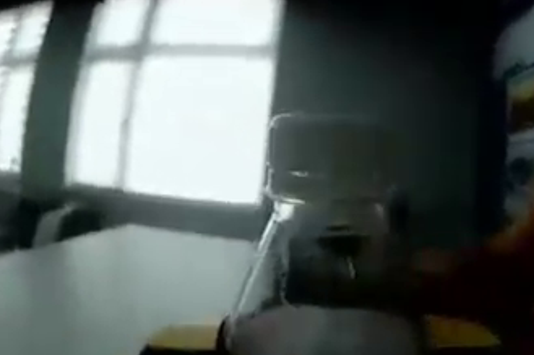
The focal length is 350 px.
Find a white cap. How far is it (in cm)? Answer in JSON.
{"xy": [325, 158], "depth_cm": 8.3}
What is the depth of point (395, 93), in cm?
244.2
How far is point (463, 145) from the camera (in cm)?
242.6
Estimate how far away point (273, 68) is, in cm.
246.1
